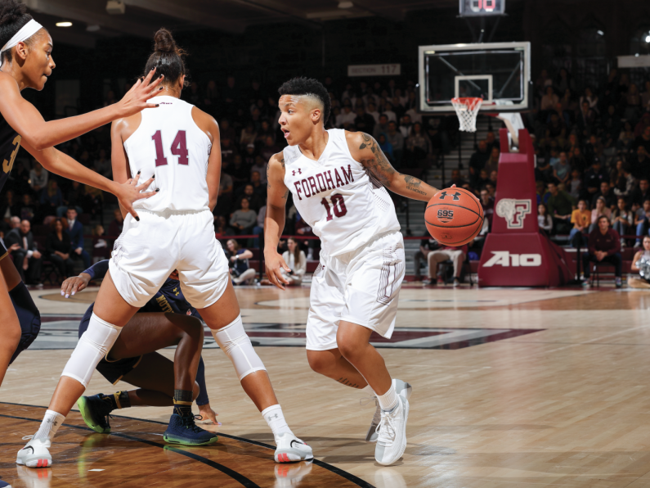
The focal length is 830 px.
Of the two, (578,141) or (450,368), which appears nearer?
(450,368)

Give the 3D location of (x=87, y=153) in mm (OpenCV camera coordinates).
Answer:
(-6715, -2559, 23521)

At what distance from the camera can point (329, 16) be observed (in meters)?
24.5

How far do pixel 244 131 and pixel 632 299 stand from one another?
13151 mm

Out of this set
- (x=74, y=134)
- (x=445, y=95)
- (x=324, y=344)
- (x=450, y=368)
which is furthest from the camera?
(x=445, y=95)

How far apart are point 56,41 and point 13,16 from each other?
2438 centimetres

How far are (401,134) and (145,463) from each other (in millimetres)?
18073

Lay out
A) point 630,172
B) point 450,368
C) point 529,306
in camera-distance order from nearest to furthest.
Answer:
point 450,368
point 529,306
point 630,172

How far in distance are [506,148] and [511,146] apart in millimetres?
204

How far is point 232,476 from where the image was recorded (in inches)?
141

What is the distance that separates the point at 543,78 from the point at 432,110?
803 centimetres

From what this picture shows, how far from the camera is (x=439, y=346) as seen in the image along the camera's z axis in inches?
310

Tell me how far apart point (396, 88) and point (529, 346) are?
1691cm

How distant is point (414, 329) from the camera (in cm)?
938

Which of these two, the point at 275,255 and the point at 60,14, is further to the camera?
the point at 60,14

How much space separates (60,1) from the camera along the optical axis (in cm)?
2159

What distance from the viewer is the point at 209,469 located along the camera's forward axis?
3.70m

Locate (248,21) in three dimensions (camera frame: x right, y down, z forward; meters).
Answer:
(-2.40, -6.93, 25.85)

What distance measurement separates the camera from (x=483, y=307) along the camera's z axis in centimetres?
1197

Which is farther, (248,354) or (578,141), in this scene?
(578,141)

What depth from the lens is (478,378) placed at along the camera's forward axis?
6066 mm

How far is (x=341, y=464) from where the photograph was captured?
3824 mm

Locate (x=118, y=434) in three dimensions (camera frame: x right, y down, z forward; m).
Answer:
(-1.09, 1.01, 4.41)
